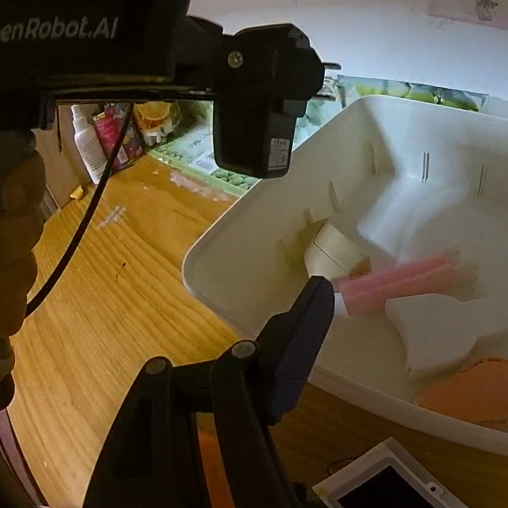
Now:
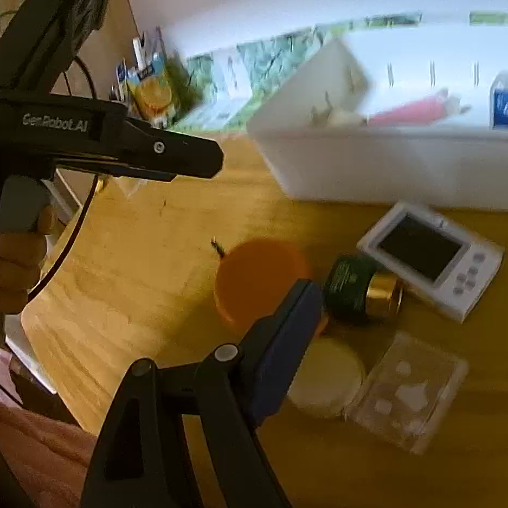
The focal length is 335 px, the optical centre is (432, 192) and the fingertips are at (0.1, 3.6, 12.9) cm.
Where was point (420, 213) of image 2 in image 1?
[406, 470]
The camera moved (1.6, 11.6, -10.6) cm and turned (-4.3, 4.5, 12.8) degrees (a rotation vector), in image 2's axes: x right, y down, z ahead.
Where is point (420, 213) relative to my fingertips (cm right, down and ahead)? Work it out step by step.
In image 1: (406, 470)
Lens distortion: too large to triangulate
Depth ≈ 24.3 cm
Right of the camera = (x − centre x) × depth / focal length = (420 − 432) × 24.3 / 335 = -0.9 cm
Down from the camera = (y − centre y) × depth / focal length = (213 − 192) × 24.3 / 335 = 1.5 cm
Offset = (right, down, depth) − fingertips = (-0.9, 1.5, 24.3) − (0.1, 3.6, 12.9) = (-1.0, -2.1, 11.4) cm
Is that point where the fingertips would close? no
